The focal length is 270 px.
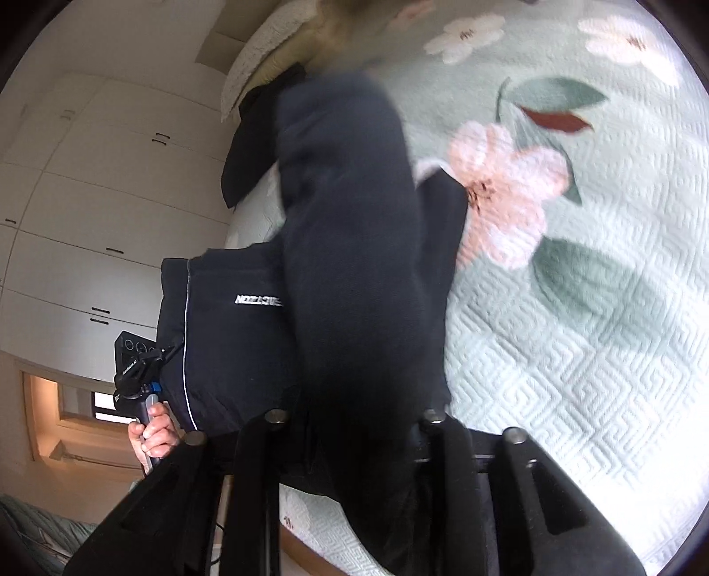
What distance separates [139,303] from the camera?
1684mm

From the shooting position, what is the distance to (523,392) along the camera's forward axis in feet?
0.621

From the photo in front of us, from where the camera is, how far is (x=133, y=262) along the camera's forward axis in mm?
1618

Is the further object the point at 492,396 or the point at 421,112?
the point at 421,112

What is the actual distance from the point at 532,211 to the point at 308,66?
3.302 feet

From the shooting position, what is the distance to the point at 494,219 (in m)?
0.241

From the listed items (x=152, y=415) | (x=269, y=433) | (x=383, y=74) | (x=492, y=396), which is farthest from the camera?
(x=383, y=74)

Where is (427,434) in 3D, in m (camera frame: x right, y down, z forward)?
(0.023, 0.042, 0.073)

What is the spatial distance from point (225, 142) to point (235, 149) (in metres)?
1.335

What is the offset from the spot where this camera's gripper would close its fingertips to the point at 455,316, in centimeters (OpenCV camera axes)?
(9.8, -1.6, 12.4)

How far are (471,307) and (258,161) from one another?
94.0 centimetres

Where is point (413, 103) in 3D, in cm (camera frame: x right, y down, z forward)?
(10.0, -32.0, 36.8)

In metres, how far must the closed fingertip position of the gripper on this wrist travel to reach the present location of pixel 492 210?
0.218

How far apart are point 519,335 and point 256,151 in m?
1.027

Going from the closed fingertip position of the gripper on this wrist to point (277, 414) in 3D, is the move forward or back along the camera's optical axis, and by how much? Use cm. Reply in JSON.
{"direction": "back", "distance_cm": 4.8}

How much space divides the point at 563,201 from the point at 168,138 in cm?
254.3

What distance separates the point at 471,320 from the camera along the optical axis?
0.794 feet

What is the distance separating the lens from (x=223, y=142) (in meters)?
1.928

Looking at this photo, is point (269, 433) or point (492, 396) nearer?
point (269, 433)

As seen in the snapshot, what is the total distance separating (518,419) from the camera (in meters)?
0.185

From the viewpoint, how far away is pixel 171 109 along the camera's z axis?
152.6 cm

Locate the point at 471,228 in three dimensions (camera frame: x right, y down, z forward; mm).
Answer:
(120, -68, 256)

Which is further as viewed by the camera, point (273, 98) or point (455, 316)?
point (273, 98)

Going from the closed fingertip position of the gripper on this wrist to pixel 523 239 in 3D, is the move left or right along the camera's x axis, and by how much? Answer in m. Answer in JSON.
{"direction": "right", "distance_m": 0.159}

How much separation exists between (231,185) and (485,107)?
1046 mm

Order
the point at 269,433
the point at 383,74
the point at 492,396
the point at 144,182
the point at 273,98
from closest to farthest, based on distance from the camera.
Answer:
the point at 269,433 → the point at 492,396 → the point at 383,74 → the point at 273,98 → the point at 144,182

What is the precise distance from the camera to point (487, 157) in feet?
0.833
